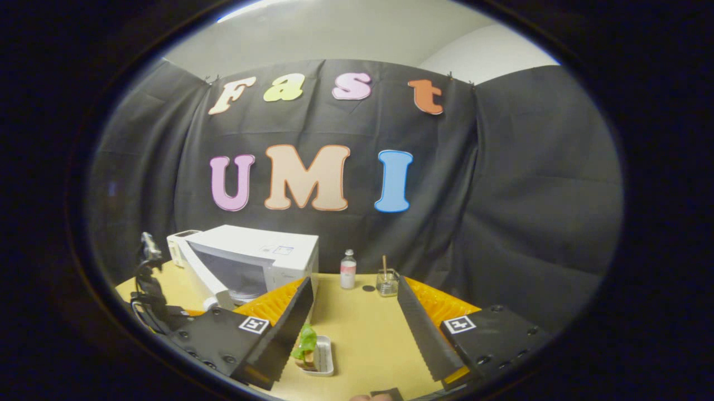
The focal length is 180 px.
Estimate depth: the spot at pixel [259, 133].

27.9 inches.

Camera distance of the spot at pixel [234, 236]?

19.7 inches.

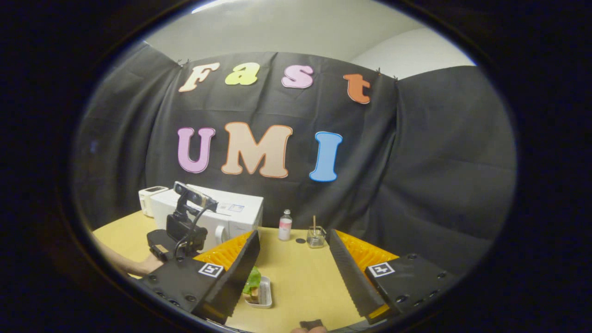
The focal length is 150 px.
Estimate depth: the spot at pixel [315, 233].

27.2 inches.

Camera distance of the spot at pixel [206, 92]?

28.0 inches.

